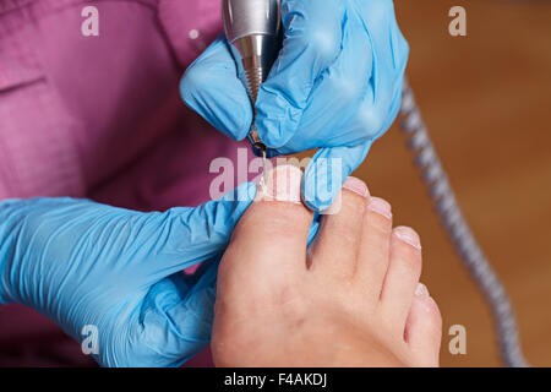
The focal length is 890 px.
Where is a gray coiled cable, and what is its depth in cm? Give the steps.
Pixel: (459, 228)
Endpoints: (405, 81), (523, 365)
Size in pixels = √((523 - 405)² + (365 - 81)²) = 308 px
Real size ≈ 16.0 cm
Distance = focal length × real size / size in pixels = 890 × 16.0 / 308 = 46.2 cm
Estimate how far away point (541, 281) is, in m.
0.588
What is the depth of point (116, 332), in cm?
33.8
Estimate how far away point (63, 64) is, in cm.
38.5
